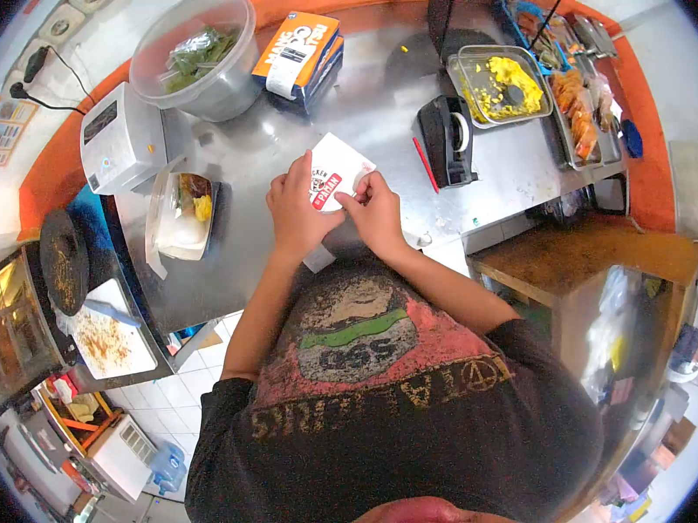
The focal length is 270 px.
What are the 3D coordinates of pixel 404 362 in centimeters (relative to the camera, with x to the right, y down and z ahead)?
(5.0, 9.1, 22.7)

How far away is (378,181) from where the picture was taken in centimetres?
39.1

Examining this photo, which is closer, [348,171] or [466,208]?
[348,171]

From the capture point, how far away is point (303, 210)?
39.8cm

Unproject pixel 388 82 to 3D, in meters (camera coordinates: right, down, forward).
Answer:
(0.174, -0.798, 0.999)

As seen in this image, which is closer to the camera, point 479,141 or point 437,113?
point 437,113

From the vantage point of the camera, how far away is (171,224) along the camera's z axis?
0.535m

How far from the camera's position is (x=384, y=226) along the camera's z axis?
38.5 centimetres

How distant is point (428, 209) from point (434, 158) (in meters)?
0.117

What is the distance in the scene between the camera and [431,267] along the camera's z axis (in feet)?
1.243

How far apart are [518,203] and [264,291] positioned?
2.080 ft

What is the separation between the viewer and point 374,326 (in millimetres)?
283

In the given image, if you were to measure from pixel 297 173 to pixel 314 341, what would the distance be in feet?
0.868

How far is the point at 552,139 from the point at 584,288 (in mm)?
560

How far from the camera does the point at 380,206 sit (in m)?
0.385

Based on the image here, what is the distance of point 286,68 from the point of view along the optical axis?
382 millimetres

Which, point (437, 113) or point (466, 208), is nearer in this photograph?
point (437, 113)

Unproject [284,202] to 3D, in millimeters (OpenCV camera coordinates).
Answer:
(-101, -92, 406)

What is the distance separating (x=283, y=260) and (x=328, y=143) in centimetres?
21.5

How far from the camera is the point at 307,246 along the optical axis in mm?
400

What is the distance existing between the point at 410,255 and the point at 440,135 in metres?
0.288
